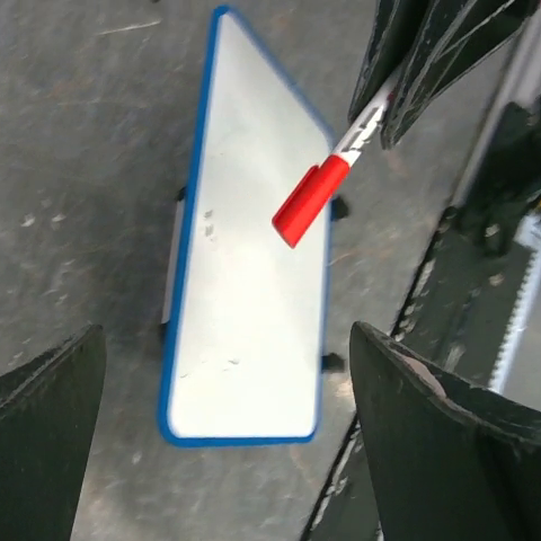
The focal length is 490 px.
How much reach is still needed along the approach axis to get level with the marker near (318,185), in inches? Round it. 3 in.
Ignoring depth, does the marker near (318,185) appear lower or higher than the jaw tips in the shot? Higher.
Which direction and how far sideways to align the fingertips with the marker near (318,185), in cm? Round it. Right by 4 cm.
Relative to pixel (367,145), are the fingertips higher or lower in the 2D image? Lower.
